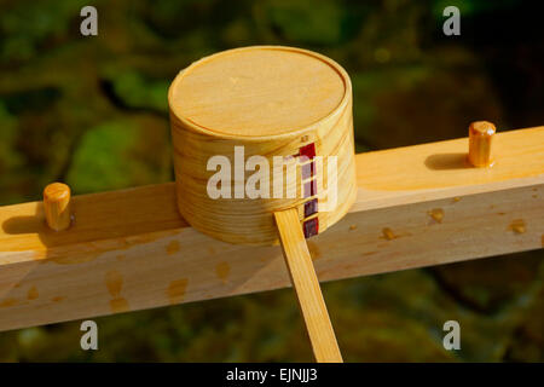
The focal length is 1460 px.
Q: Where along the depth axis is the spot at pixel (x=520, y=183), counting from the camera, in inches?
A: 31.7 in
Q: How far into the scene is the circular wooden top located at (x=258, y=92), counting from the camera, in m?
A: 0.758 m
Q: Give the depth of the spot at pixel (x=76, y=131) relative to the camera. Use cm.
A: 101.9 cm
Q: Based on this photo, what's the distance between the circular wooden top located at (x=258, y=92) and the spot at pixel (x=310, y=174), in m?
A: 0.053 m
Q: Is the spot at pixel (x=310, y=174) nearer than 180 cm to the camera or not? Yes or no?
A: Yes
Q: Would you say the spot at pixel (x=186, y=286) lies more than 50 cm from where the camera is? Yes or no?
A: Yes
